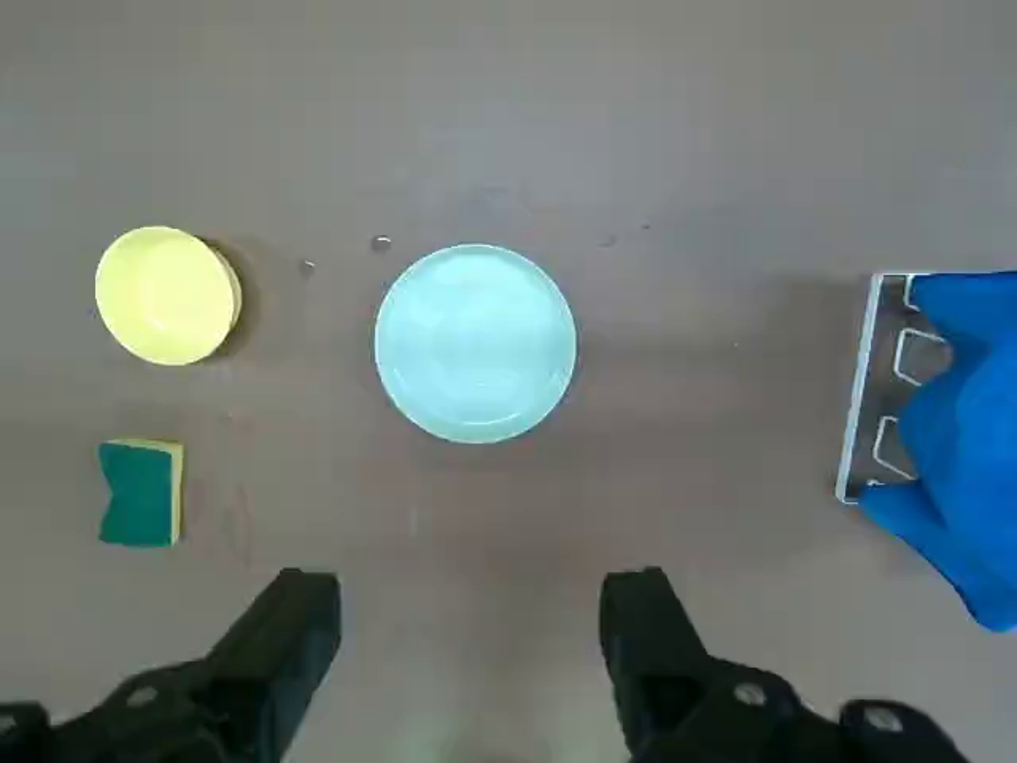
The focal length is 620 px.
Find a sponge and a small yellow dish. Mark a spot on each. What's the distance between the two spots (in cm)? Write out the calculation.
Sponge: pixel (142, 493), depth ≈ 60.1 cm
Small yellow dish: pixel (169, 296), depth ≈ 56.3 cm
Difference in the image plane ≈ 19.5 cm
Depth difference = 60.1 - 56.3 = 3.8 cm
Straight-line distance = √(difference in the image plane² + depth difference²) = √(19.5² + 3.8²) = 19.9 cm
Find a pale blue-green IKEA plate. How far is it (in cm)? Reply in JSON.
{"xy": [477, 339], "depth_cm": 57.6}
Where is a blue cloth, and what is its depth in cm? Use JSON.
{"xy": [962, 429], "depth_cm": 44.8}
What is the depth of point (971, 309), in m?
0.46
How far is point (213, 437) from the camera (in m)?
0.60
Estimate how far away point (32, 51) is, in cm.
52.3
